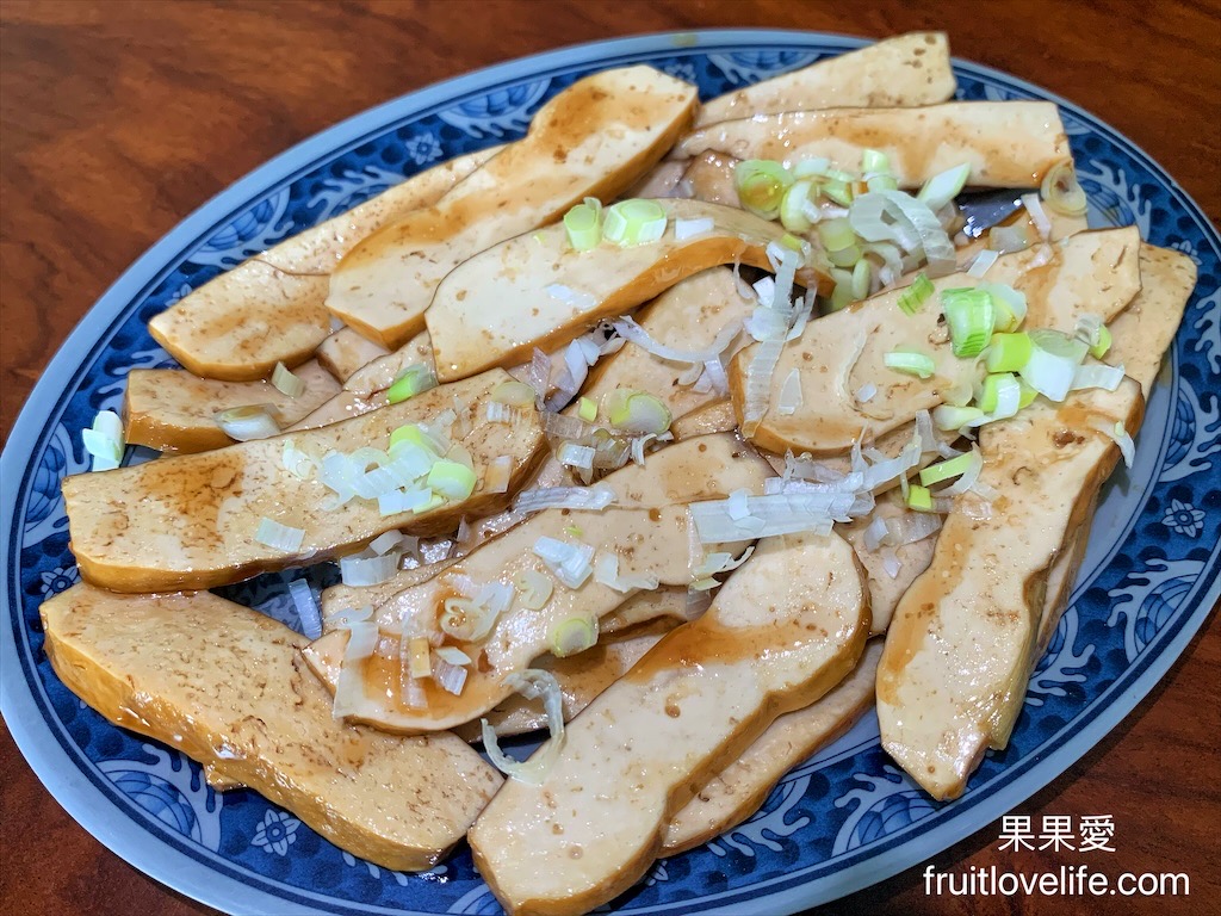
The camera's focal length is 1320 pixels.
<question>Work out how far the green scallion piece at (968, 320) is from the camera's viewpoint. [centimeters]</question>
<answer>25.5cm</answer>
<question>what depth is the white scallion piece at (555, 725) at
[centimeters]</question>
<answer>23.4cm</answer>
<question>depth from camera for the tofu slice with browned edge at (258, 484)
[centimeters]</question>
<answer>25.4cm</answer>
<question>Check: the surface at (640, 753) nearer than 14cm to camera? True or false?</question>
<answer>false</answer>
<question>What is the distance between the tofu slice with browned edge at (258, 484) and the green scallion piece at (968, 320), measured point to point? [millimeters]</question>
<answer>141mm</answer>
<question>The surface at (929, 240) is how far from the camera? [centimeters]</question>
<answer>27.7cm</answer>
